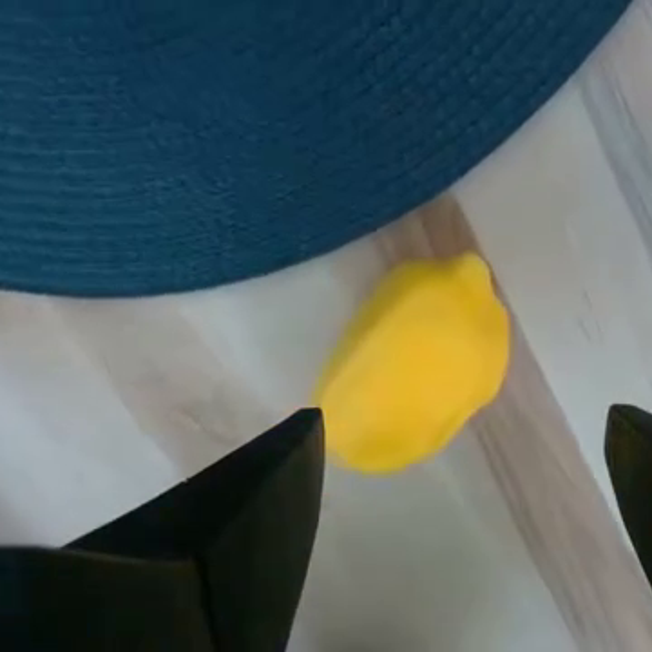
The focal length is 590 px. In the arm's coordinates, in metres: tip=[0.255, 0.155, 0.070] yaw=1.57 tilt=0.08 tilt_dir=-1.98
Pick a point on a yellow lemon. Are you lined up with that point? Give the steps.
Yellow lemon: at (419, 368)
Going straight down, the gripper lands at: (464, 361)
Offset right in the image ≈ -0.011 m
Offset up in the image ≈ -0.001 m
Image right, in the arm's axes = (cos(yaw), sin(yaw)) = (cos(1.57), sin(1.57)) = (0.001, 1.000)
Image up, in the arm's axes = (-sin(yaw), cos(yaw)) = (-1.000, 0.001)
Move = offset right · image right + offset up · image up = -0.011 · (0.001, 1.000) + (-0.001) · (-1.000, 0.001) = (0.001, -0.011) m
Goal = tip + move = (0.255, 0.155) + (0.001, -0.011) = (0.256, 0.144) m
Length of the move = √(0.001² + (-0.011)²) = 0.011 m
Lined up (within 0.02 m)? 0.011 < 0.02, so yes
